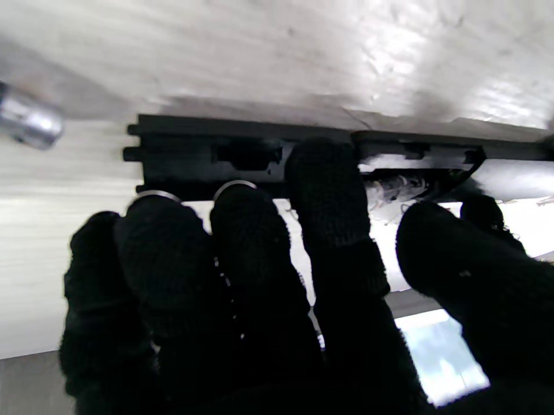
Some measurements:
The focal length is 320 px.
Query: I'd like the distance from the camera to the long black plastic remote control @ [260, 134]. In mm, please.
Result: Roughly 81 mm.
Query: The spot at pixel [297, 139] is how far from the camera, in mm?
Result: The depth is 85 mm.
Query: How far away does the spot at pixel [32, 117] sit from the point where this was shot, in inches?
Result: That's 2.6 in.
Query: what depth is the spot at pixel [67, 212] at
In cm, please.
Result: 11.1 cm, roughly.
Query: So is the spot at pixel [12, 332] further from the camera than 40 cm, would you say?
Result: nope
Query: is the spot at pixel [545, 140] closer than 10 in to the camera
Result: yep
